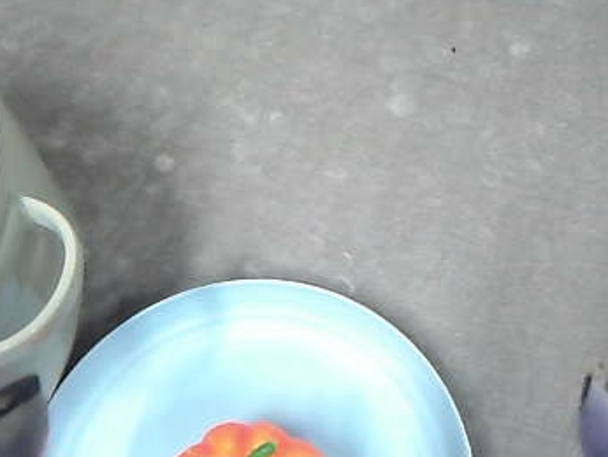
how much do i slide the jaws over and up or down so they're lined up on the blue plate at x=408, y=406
Right 4.5 centimetres, then down 13.6 centimetres

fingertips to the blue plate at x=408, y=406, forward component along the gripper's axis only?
20.8 centimetres

